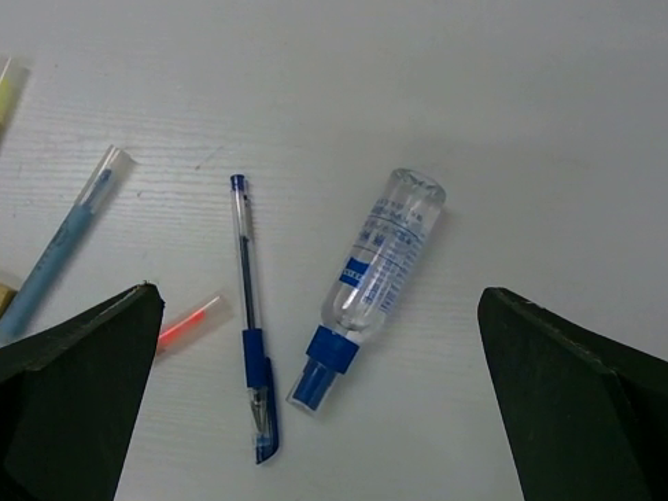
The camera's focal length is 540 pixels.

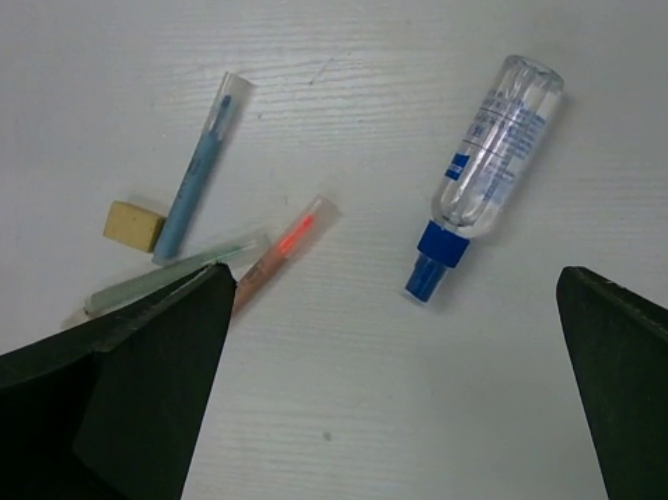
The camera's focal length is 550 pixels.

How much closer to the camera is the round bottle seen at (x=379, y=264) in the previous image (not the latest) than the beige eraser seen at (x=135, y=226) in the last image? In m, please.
0.053
